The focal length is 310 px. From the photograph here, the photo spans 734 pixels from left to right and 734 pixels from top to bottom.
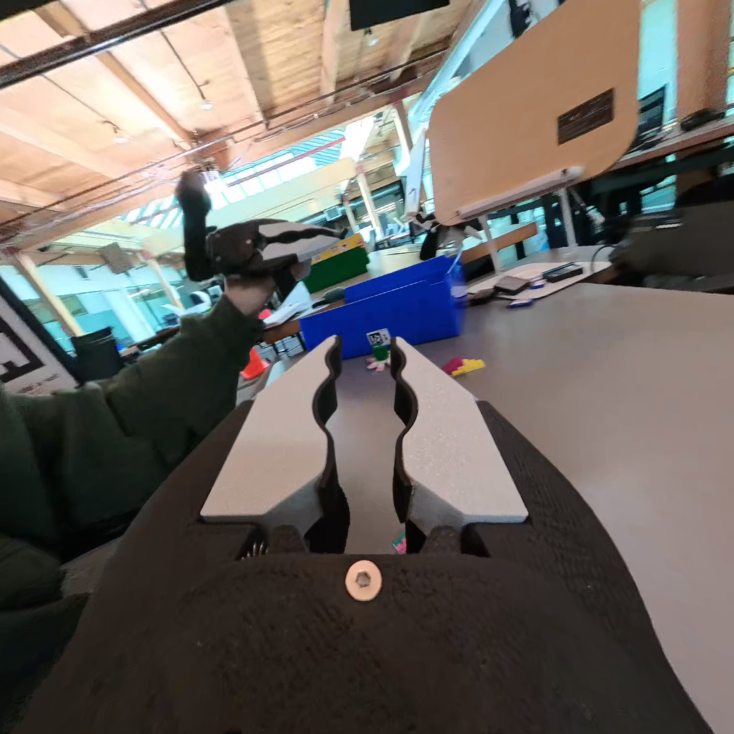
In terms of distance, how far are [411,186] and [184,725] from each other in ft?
4.056

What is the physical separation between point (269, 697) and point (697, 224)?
661 millimetres

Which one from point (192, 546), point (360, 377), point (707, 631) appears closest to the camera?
point (192, 546)

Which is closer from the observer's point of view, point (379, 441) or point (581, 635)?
point (581, 635)

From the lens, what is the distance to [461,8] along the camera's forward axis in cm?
452.9

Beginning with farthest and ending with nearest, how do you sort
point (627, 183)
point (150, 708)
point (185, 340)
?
1. point (627, 183)
2. point (185, 340)
3. point (150, 708)

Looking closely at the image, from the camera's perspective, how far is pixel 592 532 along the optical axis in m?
0.061

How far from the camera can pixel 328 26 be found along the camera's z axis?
12.564ft

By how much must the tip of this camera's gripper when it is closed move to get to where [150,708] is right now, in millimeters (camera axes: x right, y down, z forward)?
(-27, 56, -115)

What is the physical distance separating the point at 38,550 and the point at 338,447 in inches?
11.03

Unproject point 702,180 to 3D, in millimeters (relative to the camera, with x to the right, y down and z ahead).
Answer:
(2093, -1164, 1924)

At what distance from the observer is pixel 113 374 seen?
2.442 m

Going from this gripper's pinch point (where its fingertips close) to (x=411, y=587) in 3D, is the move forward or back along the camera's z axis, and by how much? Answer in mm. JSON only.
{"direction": "back", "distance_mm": 104}

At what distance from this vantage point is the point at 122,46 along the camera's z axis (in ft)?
10.173

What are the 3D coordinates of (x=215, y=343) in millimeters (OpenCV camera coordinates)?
(-196, -30, 398)

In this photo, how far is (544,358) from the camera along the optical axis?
13.60 inches

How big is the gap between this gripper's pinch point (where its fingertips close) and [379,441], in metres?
0.190

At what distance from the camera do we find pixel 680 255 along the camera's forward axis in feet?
1.476

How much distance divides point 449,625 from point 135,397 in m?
0.440

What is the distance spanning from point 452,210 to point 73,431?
27.70 inches

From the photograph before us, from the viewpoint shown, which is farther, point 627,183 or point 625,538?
point 627,183

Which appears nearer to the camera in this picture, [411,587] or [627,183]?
[411,587]

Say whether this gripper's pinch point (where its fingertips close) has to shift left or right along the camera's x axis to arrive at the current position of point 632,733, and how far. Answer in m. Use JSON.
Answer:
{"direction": "right", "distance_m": 0.032}

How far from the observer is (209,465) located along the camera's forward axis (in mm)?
75

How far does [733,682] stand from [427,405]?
0.155 m

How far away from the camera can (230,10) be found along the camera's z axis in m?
3.214

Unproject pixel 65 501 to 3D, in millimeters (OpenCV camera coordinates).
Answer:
(-324, 145, 331)
